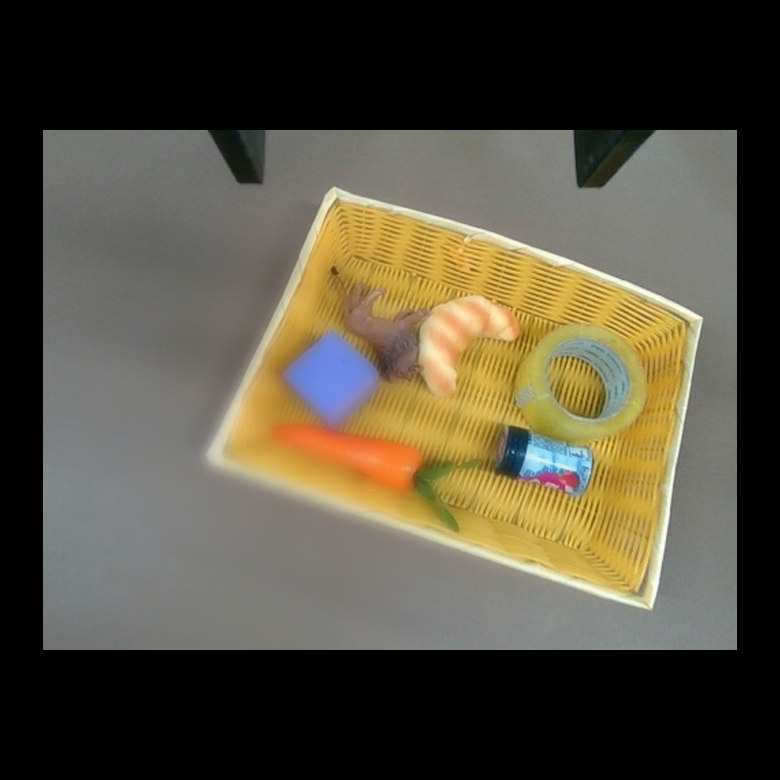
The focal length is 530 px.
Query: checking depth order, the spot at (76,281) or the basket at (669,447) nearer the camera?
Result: basket at (669,447)
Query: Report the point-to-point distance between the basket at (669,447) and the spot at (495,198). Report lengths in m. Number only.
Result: 0.323
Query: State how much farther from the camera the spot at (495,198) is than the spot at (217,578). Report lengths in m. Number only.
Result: 0.110
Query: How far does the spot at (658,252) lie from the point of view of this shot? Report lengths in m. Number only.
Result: 0.593
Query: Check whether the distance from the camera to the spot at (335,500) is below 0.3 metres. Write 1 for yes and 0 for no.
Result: 0
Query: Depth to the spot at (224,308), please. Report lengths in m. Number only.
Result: 0.549
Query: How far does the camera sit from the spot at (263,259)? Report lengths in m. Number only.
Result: 0.565
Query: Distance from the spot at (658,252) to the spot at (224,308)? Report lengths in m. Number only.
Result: 0.486
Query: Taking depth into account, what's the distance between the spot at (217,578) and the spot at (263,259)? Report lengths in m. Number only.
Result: 0.323
